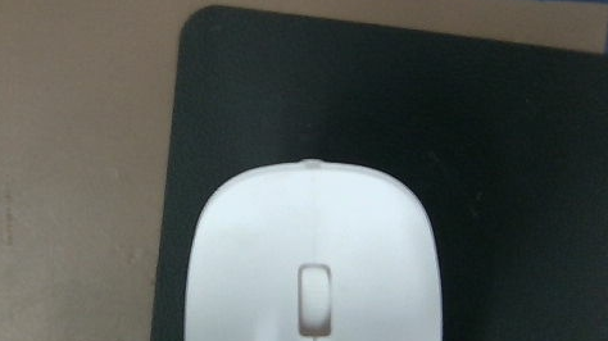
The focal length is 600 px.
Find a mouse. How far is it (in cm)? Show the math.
Location: (314, 290)
Edges: (185, 321), (440, 321)
Apparent size = 440 - 185 = 255 px
Actual size: about 5.9 cm
Distance = focal length * actual size / apparent size = 600 * 5.9 / 255 = 13.9 cm
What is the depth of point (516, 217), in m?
0.198
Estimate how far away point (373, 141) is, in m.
0.192
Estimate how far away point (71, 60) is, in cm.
18.5
